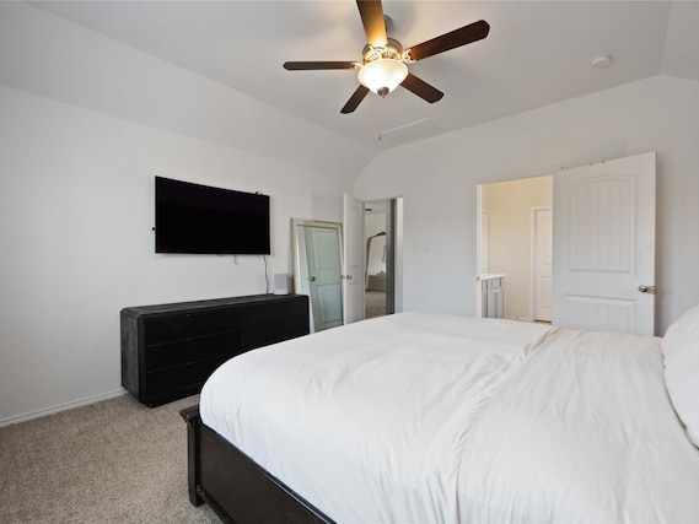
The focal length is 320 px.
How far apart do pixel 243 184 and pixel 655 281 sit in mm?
4079

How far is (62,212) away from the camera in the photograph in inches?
96.6

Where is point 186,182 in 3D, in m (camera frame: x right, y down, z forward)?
(-1.61, -0.78, 3.16)

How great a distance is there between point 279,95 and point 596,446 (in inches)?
129

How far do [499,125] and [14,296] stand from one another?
15.3ft

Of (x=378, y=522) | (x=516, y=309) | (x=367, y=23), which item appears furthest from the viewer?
(x=516, y=309)

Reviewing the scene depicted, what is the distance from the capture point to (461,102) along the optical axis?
3.22m

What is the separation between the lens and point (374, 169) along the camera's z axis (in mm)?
4871

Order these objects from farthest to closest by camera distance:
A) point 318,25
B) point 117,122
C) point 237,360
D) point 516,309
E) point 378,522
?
1. point 516,309
2. point 117,122
3. point 318,25
4. point 237,360
5. point 378,522

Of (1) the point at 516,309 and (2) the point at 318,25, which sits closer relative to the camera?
(2) the point at 318,25

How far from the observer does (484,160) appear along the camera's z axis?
12.5ft

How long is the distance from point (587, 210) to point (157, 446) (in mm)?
3913

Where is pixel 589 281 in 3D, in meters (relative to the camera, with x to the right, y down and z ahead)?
(2.21, 0.18, 3.05)

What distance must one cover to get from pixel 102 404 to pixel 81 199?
5.41 ft

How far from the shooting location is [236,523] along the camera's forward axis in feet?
4.10

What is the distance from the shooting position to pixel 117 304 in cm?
275

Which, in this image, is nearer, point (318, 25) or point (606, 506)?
point (606, 506)

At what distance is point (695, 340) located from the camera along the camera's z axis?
3.53 feet

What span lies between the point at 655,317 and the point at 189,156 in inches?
177

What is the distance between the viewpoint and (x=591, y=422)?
846mm

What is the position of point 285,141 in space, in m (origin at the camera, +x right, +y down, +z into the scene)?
(-0.75, -1.41, 3.80)

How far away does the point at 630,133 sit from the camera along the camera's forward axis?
2.96 meters
